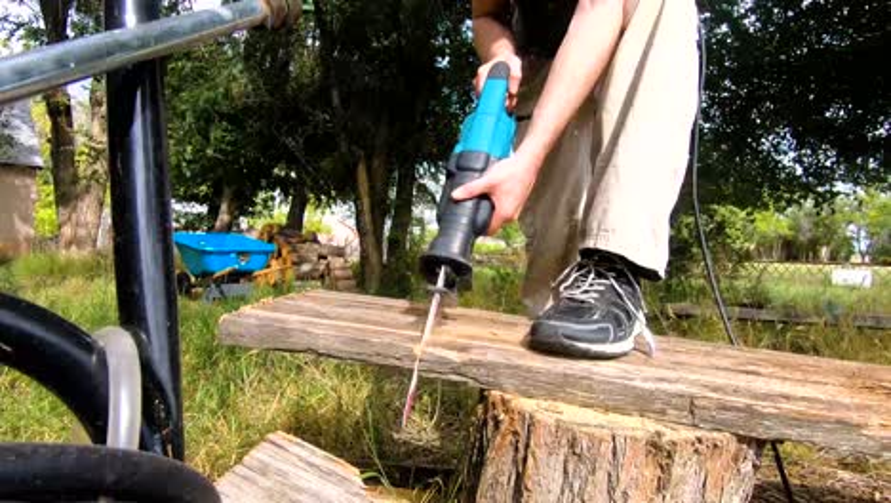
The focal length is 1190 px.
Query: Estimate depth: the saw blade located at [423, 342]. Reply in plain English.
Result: Seen from the camera, the saw blade located at [423, 342] lies at a depth of 169.3 centimeters.
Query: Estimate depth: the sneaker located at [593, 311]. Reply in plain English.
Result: Seen from the camera, the sneaker located at [593, 311] lies at a depth of 169.2 centimeters.
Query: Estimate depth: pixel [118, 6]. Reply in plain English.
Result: Seen from the camera, pixel [118, 6] lies at a depth of 111.4 centimeters.
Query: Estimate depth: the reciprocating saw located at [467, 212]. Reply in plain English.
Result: Seen from the camera, the reciprocating saw located at [467, 212] lies at a depth of 170.0 centimeters.
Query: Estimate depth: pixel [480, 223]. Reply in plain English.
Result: Seen from the camera, pixel [480, 223] lies at a depth of 170.5 centimeters.
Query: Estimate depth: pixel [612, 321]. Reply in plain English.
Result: Seen from the camera, pixel [612, 321] lies at a depth of 170.4 centimeters.
